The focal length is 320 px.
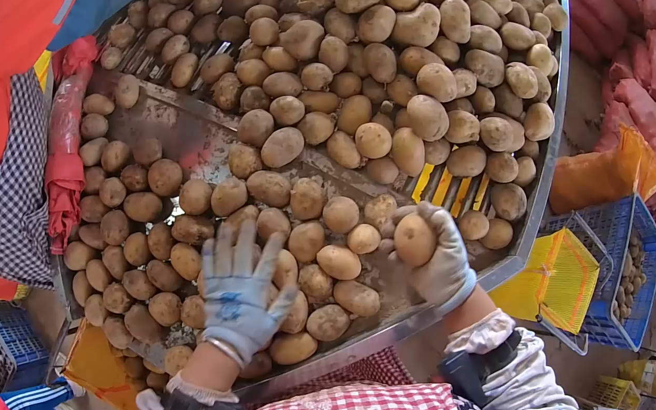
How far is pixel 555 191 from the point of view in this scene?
1214 millimetres

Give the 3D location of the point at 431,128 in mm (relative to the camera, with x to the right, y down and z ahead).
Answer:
(139, -105, 407)

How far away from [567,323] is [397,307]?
466 millimetres

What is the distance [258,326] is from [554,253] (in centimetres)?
63.1

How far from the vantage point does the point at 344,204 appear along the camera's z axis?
0.43m

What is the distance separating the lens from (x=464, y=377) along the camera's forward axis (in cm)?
28.2

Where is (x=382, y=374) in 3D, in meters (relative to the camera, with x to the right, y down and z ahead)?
(0.114, 0.332, 0.564)

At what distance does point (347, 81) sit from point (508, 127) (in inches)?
9.87

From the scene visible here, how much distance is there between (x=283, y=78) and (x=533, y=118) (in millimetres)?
411

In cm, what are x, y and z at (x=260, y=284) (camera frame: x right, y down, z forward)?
(-7.9, 9.3, 36.1)

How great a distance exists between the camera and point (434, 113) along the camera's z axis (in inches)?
15.70

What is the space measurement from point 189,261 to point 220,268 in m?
0.08

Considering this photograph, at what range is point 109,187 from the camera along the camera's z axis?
1.327 ft

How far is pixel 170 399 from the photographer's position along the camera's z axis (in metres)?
0.27

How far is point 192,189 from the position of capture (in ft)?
1.36

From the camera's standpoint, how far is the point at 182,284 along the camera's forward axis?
1.449 ft

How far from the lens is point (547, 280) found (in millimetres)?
551

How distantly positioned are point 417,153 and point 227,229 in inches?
11.18
